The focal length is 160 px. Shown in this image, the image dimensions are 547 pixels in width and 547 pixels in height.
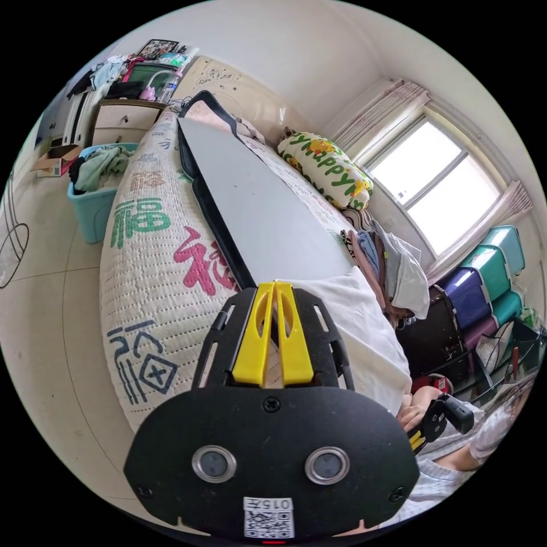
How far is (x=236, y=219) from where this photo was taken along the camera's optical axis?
277 mm

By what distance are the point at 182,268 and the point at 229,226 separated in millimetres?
114

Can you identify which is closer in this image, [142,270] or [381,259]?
[142,270]

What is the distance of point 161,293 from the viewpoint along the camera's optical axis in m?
0.15

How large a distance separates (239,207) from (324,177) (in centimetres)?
140.7

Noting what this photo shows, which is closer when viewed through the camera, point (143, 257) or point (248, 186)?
point (143, 257)

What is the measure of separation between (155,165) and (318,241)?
1.648ft

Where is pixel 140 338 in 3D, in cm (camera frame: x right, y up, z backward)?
(-13.2, -5.7, -11.5)

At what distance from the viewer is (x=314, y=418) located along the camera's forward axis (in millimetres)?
40

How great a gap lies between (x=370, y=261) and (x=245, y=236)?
619 mm

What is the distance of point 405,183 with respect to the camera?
1.42 metres

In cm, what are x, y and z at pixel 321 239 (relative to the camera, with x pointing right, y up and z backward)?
(15.2, 13.5, -51.5)

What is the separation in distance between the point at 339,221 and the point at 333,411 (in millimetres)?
1148

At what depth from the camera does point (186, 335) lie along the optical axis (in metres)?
0.14

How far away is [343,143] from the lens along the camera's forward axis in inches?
59.86

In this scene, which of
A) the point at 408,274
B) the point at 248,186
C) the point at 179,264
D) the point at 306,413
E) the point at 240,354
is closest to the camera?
the point at 306,413

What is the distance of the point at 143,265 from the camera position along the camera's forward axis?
150mm

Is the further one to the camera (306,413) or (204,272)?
(204,272)

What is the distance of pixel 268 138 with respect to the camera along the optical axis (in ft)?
4.67

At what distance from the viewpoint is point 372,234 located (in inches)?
26.39

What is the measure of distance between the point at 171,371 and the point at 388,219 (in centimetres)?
214.0

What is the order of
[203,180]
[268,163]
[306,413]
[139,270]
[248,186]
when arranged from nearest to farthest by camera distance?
[306,413], [139,270], [203,180], [248,186], [268,163]

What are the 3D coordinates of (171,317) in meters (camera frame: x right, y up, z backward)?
(-0.109, -0.039, -0.142)
